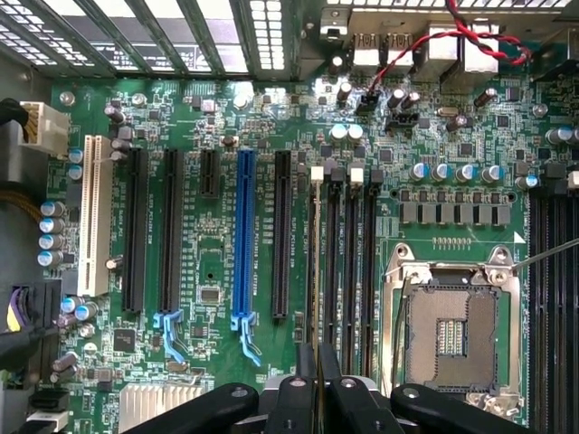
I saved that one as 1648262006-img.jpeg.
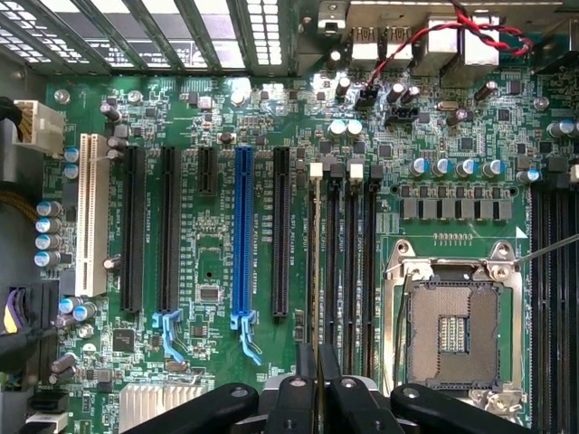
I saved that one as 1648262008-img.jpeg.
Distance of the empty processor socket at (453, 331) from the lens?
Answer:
19.5 cm.
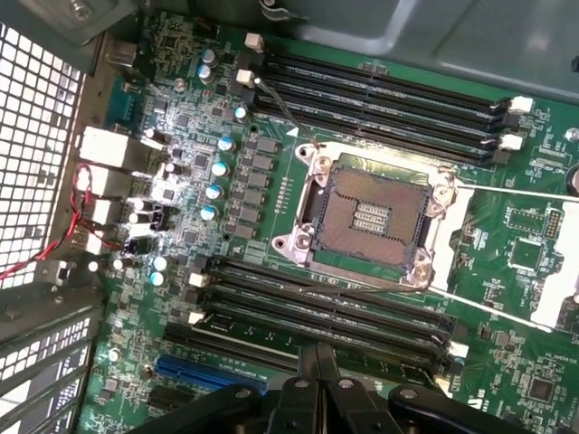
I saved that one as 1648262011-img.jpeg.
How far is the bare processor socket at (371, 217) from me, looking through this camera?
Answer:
20.9 cm.
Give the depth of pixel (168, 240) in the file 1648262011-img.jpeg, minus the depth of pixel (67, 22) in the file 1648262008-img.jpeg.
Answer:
6.2 cm.
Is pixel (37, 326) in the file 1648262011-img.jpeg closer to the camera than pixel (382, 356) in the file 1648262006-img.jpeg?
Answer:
Yep.
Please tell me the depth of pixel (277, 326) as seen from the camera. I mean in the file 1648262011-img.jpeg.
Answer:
21.2 cm.
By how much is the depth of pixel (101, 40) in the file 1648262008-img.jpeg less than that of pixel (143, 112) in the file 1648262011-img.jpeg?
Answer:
4.5 cm.
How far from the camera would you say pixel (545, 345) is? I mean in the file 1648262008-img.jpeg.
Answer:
19.5 cm.
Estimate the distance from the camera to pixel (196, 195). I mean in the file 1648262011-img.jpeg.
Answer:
21.6 cm.
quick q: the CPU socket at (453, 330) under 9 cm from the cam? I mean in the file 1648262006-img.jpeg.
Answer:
Nope.
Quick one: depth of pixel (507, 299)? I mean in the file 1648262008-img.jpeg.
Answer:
19.6 cm.
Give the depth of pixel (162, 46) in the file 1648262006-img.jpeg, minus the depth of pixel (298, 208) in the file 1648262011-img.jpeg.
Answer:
-3.3 cm.
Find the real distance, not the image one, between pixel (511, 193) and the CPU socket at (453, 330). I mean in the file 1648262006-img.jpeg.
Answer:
8.4 cm.
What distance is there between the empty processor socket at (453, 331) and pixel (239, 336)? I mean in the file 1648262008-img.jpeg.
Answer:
11.9 cm.
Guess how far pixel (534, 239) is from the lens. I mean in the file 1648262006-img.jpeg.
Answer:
19.9 cm.
